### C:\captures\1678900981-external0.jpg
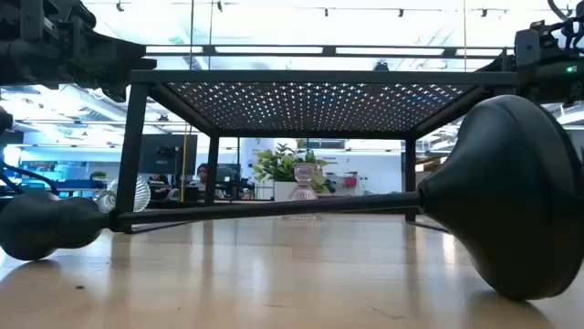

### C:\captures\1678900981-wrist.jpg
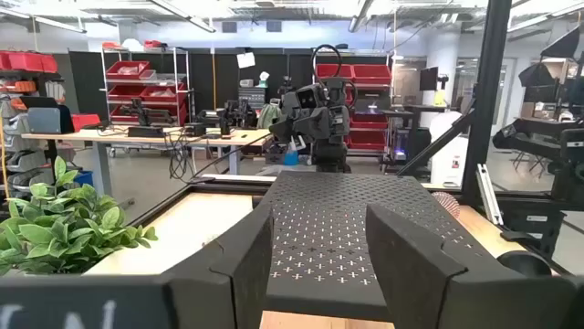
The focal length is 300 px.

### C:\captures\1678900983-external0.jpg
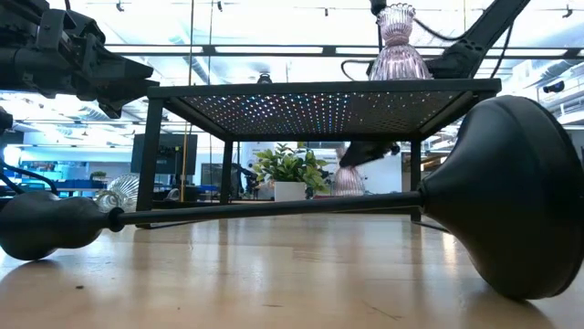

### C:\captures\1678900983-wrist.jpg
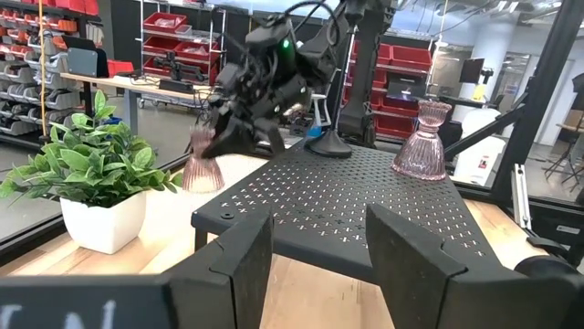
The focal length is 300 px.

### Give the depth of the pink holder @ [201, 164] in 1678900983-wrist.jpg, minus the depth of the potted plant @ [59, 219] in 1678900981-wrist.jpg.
14.8 cm.

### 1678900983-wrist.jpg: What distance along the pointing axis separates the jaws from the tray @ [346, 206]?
13.4 cm.

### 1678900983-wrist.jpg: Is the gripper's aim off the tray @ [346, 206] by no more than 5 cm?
Nope.

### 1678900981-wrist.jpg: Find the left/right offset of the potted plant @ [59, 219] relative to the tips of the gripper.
Left: 25.7 cm.

